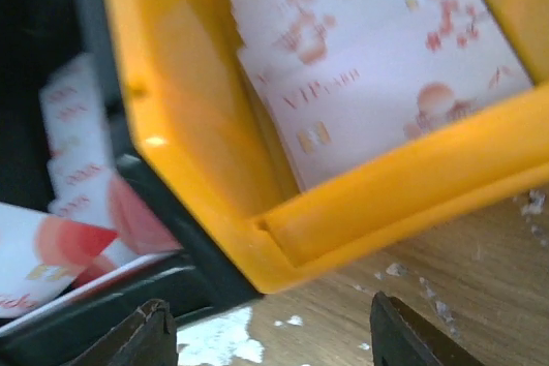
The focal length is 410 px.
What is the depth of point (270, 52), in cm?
17.5
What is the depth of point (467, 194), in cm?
11.3
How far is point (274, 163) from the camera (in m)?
0.171
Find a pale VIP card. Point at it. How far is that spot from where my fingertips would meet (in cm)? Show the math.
Where the fingertips would meet: pixel (273, 321), depth ≈ 9.6 cm
Pale VIP card: pixel (443, 62), depth ≈ 14.4 cm
Forward = object depth - fingertip depth = 14.4 - 9.6 = 4.8 cm
Right of the fingertips ≈ 6.1 cm
Down from the fingertips ≈ -7.6 cm
Total distance = √(forward² + right² + down²) = √(4.8² + 6.1² + (-7.6)²) = 10.9 cm
